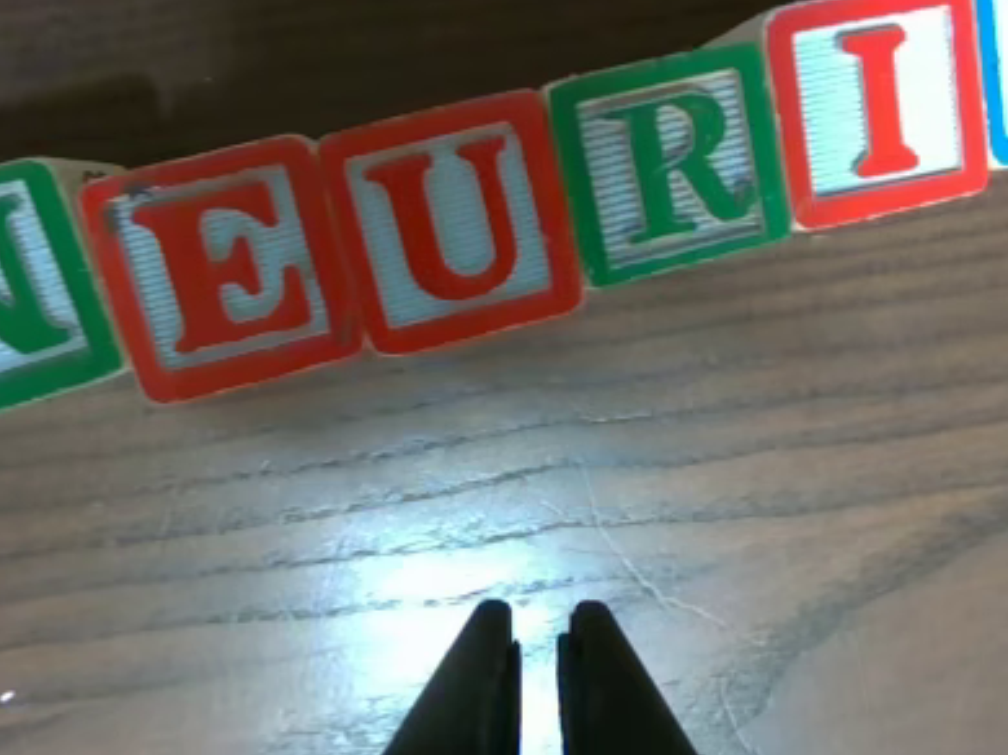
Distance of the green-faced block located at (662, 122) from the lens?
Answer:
~113 millimeters
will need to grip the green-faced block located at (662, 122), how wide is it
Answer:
~29 millimeters
